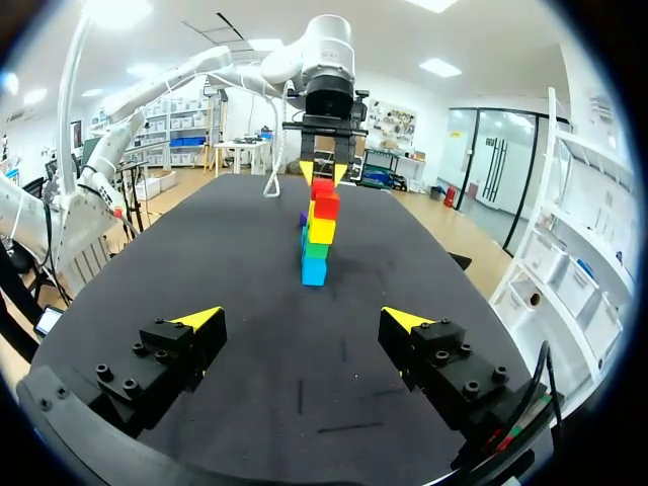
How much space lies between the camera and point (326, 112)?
28.6 centimetres

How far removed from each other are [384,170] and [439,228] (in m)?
1.857

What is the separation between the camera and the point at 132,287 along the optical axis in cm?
22.0

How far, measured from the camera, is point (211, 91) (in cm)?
317.9

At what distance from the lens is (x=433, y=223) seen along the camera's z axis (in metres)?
2.839

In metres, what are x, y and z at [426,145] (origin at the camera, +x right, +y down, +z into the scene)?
(2.765, -2.140, 4.201)

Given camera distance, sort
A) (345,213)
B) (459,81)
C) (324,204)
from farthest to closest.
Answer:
1. (459,81)
2. (345,213)
3. (324,204)

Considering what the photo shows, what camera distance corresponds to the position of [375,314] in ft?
0.840

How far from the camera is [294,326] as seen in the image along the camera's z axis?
228 mm

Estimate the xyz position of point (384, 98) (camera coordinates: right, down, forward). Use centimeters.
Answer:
(161.9, -298.7, 376.9)

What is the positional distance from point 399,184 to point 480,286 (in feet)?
10.364

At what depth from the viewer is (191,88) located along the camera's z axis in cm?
326.3

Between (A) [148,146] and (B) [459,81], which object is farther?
(B) [459,81]

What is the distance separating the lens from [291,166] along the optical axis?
13.531 feet

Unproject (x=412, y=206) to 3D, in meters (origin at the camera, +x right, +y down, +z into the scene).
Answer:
(1.786, -0.515, 3.405)

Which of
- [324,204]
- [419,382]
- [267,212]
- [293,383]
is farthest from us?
[267,212]

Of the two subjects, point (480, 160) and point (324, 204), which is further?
point (480, 160)

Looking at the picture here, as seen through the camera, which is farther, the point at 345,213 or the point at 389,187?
the point at 389,187

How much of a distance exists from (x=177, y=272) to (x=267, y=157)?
151.62 inches

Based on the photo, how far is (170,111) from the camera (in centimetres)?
342.5

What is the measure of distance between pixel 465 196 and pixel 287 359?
16.314ft

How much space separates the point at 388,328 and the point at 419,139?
5288mm

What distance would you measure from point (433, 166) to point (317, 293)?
17.795ft
